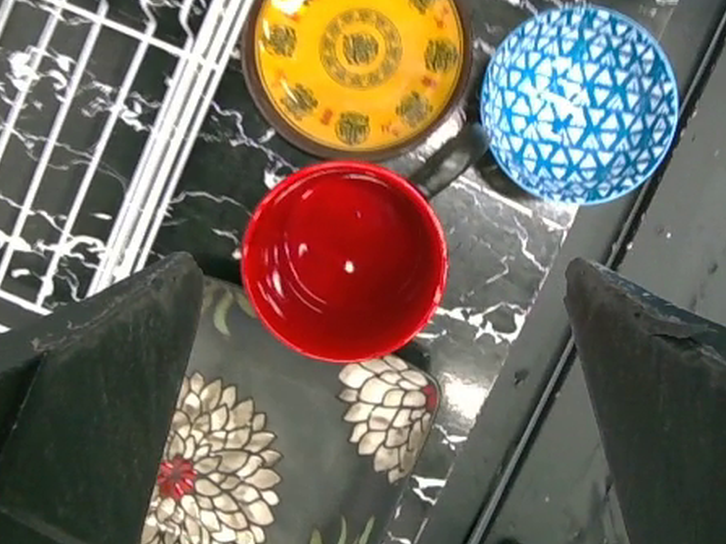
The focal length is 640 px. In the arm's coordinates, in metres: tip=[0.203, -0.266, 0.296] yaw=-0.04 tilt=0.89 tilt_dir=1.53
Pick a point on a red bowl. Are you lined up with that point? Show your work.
Red bowl: pixel (341, 257)
Spot straight below the gripper: (385, 222)
Offset right in the image ≈ -0.028 m
Offset up in the image ≈ -0.023 m
Image right, in the arm's axes = (cos(yaw), sin(yaw)) = (cos(-0.04), sin(-0.04)) = (0.999, -0.040)
Image up, in the arm's axes = (-sin(yaw), cos(yaw)) = (0.040, 0.999)
Move = offset right · image right + offset up · image up = -0.028 · (0.999, -0.040) + (-0.023) · (0.040, 0.999) = (-0.029, -0.022) m
Target = tip + move = (0.203, -0.266) + (-0.029, -0.022) = (0.174, -0.288) m
Distance to move = √((-0.029)² + (-0.022)²) = 0.036 m
Lined up (within 0.02 m)? 0.036 ≥ 0.02, so no
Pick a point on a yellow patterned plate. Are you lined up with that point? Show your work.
Yellow patterned plate: pixel (354, 46)
Spot straight below the gripper: (385, 222)
Offset right in the image ≈ -0.023 m
Offset up in the image ≈ 0.117 m
Image right, in the arm's axes = (cos(yaw), sin(yaw)) = (cos(-0.04), sin(-0.04)) = (0.999, -0.040)
Image up, in the arm's axes = (-sin(yaw), cos(yaw)) = (0.040, 0.999)
Move = offset right · image right + offset up · image up = -0.023 · (0.999, -0.040) + 0.117 · (0.040, 0.999) = (-0.018, 0.118) m
Target = tip + move = (0.203, -0.266) + (-0.018, 0.118) = (0.185, -0.148) m
Distance to move = √((-0.018)² + 0.118²) = 0.119 m
Lined up (within 0.02 m)? 0.119 ≥ 0.02, so no
